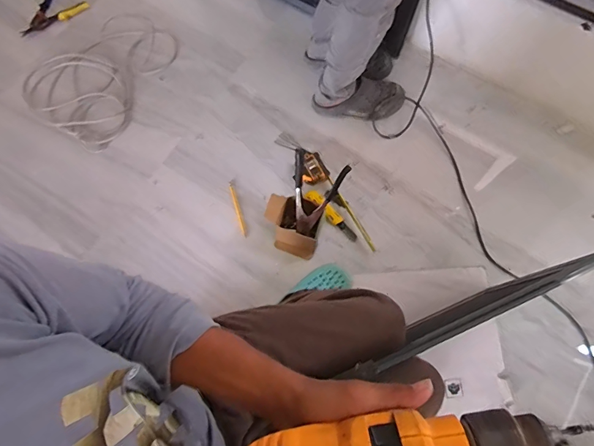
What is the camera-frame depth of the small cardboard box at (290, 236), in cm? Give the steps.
Edges: (264, 214), (319, 227)
Physical size across the view: about 15.4 cm
Size in the image = sqrt((319 - 264)^2 + (227 - 214)^2) = 57 px
Focal length: about 400 px
Depth = focal length * physical size / size in the image = 400 * 15.4 / 57 = 108.1 cm
